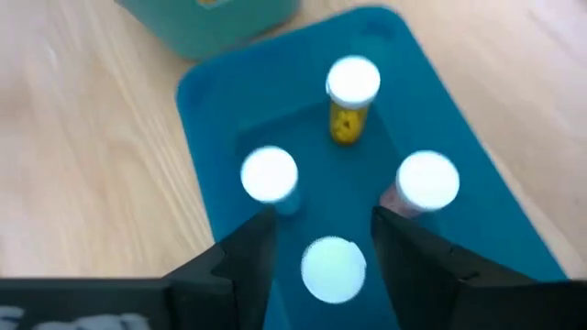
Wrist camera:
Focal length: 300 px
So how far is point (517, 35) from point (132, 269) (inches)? About 12.6 in apart.
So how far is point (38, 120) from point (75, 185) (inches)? About 2.8 in apart.
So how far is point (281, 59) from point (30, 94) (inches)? About 8.8 in apart.
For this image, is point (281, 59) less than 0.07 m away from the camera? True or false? false
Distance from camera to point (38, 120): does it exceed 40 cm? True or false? false
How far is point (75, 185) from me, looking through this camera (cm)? Roughly 21.4 cm from the viewpoint.
